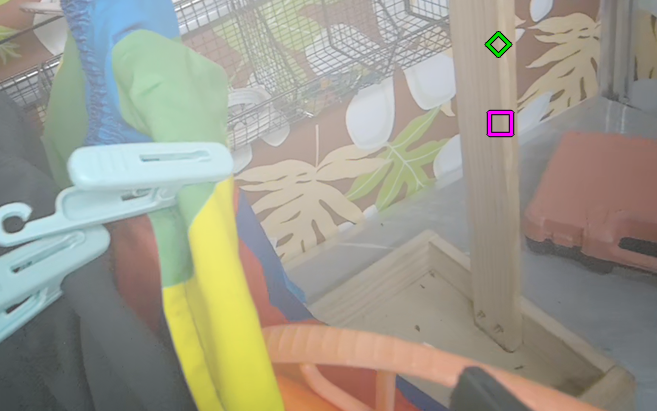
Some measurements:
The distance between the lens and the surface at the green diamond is 397mm.
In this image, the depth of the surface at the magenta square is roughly 443mm.
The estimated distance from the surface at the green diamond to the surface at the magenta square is 68mm.
